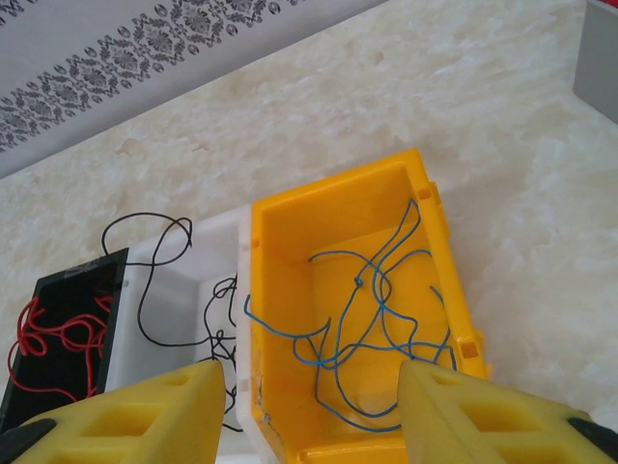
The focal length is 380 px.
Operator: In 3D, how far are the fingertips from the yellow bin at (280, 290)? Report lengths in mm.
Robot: 167
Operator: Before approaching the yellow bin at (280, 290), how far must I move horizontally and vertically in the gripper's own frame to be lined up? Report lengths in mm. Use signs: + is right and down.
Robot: -19, 73
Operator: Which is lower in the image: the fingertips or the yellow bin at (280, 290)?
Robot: the fingertips
